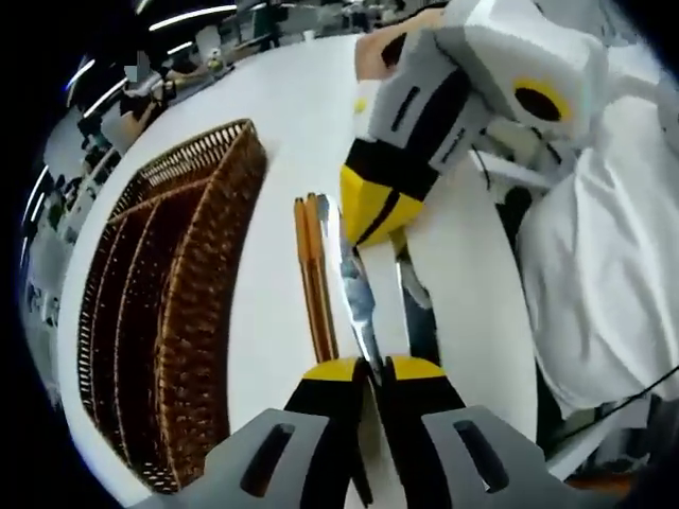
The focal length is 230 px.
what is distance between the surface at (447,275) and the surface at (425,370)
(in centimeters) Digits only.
7.4

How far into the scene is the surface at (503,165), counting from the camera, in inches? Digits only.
13.3

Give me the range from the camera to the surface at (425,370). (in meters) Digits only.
0.086

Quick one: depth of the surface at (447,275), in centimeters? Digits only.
14.3

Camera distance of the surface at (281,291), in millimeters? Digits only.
144

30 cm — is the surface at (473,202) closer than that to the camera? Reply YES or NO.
YES

